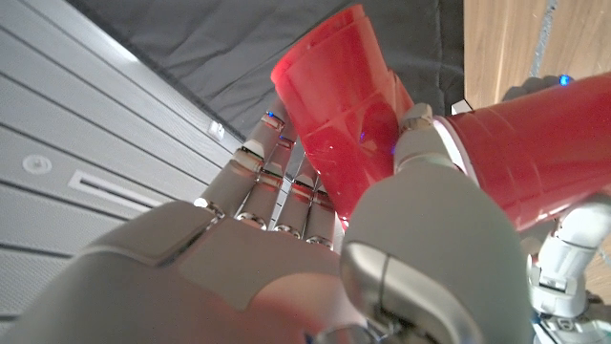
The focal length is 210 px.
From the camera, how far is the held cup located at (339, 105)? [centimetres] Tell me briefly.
About 9.8 centimetres.
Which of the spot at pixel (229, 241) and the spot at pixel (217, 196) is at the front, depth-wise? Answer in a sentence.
The spot at pixel (229, 241) is in front.
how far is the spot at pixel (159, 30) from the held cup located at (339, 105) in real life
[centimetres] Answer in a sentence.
It comes to 71.7 centimetres.
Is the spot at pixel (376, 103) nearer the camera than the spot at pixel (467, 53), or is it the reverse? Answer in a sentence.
The spot at pixel (376, 103) is nearer.
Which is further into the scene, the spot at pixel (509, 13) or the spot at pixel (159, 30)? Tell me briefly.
The spot at pixel (159, 30), by depth.
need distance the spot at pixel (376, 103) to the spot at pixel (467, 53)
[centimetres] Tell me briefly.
Somewhere around 76.3 centimetres.
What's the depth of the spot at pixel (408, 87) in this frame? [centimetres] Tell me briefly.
Roughly 76.5 centimetres.
